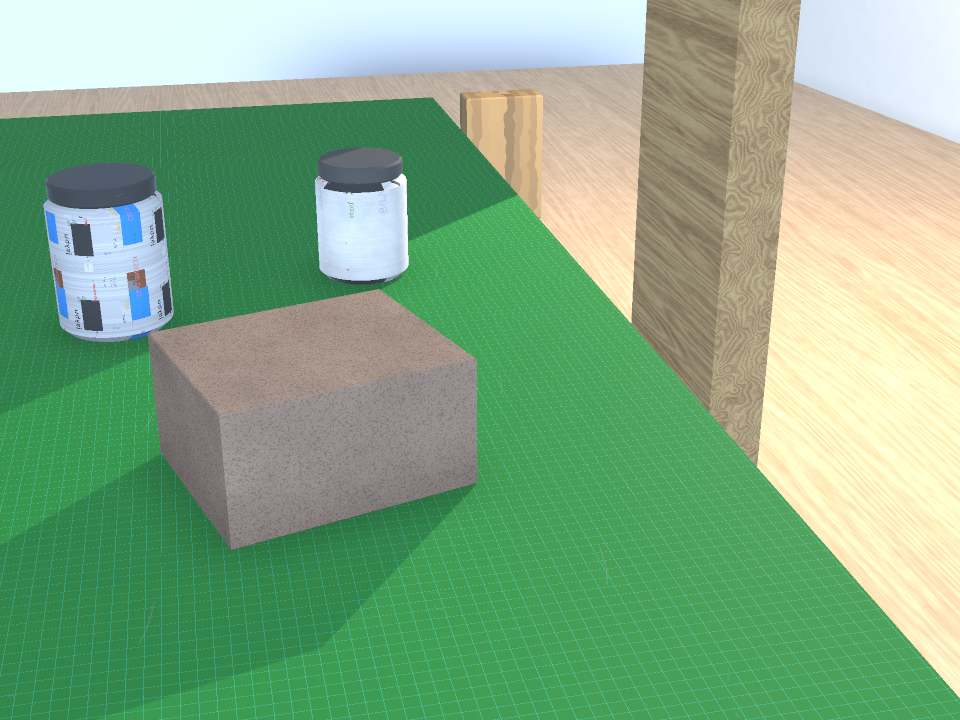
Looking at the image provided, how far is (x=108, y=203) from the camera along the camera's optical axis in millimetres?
988

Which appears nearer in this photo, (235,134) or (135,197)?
(135,197)

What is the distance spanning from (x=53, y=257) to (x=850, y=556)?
55.01 inches

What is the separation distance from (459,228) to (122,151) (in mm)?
506

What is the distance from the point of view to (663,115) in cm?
224.7

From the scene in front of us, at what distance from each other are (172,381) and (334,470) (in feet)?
0.38

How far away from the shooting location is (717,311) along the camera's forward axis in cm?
208.9

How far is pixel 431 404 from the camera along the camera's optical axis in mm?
784

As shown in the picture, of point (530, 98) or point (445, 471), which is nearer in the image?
point (445, 471)

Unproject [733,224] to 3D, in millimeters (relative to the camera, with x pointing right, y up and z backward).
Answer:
(393, 210, -2035)

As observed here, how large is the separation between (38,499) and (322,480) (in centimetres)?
18.4

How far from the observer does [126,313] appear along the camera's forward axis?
1022mm

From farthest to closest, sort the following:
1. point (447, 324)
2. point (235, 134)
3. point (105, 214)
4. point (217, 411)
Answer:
point (235, 134) → point (447, 324) → point (105, 214) → point (217, 411)

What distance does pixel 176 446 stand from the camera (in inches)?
32.20

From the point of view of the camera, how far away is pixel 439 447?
79.8 cm

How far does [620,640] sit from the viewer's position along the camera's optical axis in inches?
26.45

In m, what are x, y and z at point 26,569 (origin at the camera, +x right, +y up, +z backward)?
(-0.253, -0.117, -0.733)

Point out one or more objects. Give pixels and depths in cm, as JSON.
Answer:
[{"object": "box", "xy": [313, 413], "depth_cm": 74.5}]
